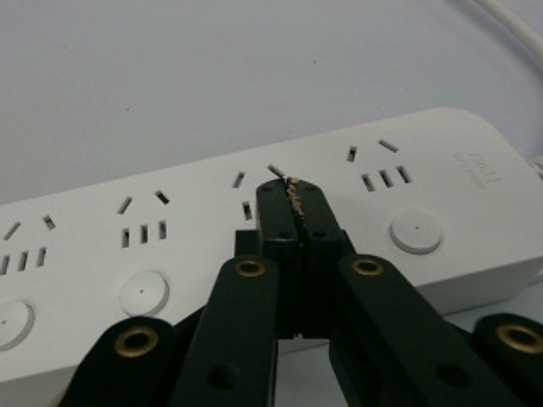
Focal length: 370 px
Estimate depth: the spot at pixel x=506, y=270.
4.3 in.

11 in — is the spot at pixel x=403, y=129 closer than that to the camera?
Yes.

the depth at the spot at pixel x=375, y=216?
4.7 in.

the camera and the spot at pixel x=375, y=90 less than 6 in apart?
No.

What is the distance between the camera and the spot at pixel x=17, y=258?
4.6 in.

